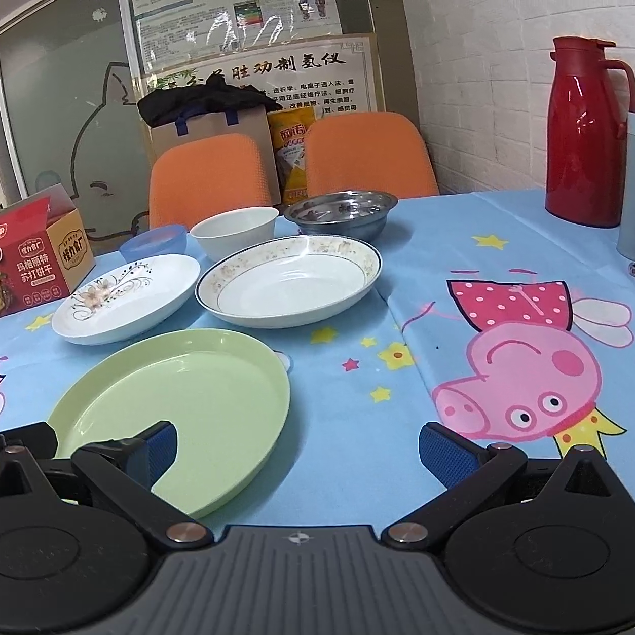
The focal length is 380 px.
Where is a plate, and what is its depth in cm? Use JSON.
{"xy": [296, 279], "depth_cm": 39.7}
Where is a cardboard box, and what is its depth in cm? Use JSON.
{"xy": [28, 255], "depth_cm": 44.9}
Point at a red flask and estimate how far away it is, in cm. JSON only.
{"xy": [586, 124], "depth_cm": 37.2}
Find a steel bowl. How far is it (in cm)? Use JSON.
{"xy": [352, 223], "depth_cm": 42.1}
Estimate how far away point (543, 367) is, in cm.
23.0
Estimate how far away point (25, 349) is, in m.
0.374
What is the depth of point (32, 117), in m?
1.207
